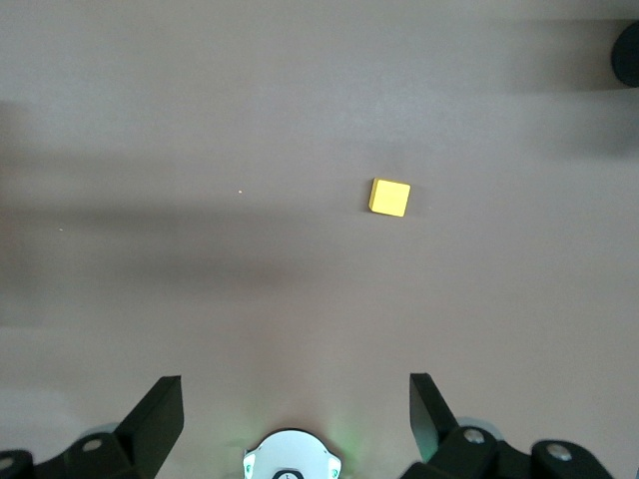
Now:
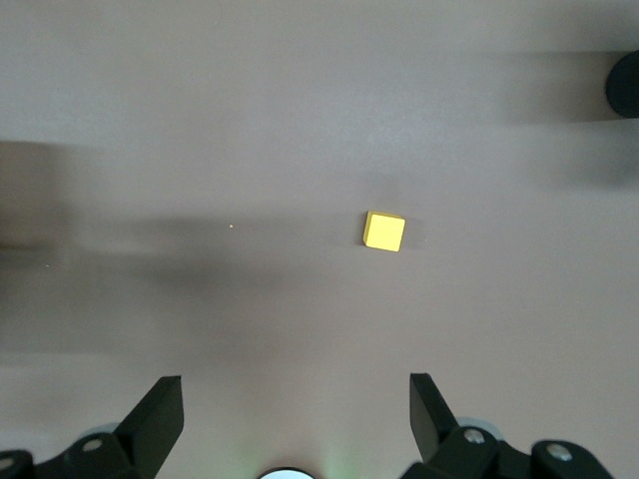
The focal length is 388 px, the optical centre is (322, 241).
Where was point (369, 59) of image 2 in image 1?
[378, 26]
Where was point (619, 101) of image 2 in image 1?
[624, 69]
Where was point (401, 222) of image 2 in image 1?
[407, 188]
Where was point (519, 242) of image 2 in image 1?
[521, 211]
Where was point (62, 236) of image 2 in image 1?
[74, 200]
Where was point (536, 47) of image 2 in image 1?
[544, 15]
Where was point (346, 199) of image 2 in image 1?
[353, 166]
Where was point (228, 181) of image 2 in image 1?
[237, 147]
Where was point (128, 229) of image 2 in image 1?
[139, 193]
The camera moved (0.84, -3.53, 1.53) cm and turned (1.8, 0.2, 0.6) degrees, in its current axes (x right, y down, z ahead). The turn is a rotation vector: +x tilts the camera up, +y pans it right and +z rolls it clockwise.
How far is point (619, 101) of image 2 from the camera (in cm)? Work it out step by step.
Same point in image 1: (624, 69)
Lens distortion: small
With the camera's turn undone = (624, 69) rotated by (-1.8, -0.2, -0.6) degrees = (616, 81)
Parallax in y = 81 − 101 = -20 px
Pixels from centre = 81 − 241 = -160 px
Depth = (focal length × move down − pixels from centre × move ahead) / parallax = (388 × (-3.53) − (-160) × 1.53) / (-20) = (-1369.64 − (-244.8)) / (-20) = -1124.84 / (-20) = 56.2 cm
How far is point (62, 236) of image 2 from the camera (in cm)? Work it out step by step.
Same point in image 1: (74, 200)
Lens distortion: small
With the camera's turn undone = (74, 200) rotated by (-1.8, -0.2, -0.6) degrees = (72, 215)
Parallax in y = 215 − 236 = -21 px
Pixels from centre = 215 − 241 = -26 px
Depth = (focal length × move down − pixels from centre × move ahead) / parallax = (388 × (-3.53) − (-26) × 1.53) / (-21) = (-1369.64 − (-39.78)) / (-21) = -1329.86 / (-21) = 63.3 cm
